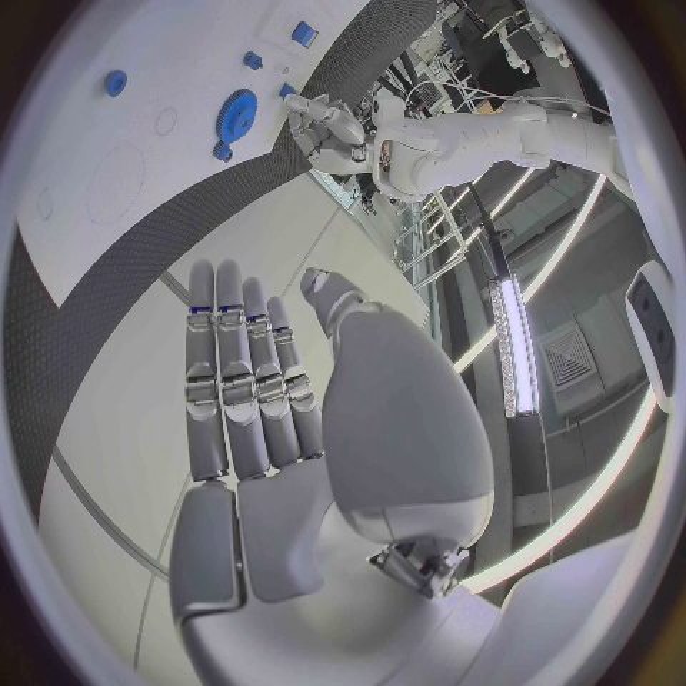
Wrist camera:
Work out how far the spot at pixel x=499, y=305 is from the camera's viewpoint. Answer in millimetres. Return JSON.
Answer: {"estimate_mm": 515}
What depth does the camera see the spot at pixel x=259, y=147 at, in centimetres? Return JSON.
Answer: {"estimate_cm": 25.8}
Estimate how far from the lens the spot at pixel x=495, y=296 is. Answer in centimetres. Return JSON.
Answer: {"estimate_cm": 52.9}
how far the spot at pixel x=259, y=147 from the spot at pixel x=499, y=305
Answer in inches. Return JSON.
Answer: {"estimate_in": 29.8}
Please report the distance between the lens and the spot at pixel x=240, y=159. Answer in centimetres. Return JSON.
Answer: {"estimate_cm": 23.9}
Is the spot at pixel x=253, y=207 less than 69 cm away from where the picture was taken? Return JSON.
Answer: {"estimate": false}
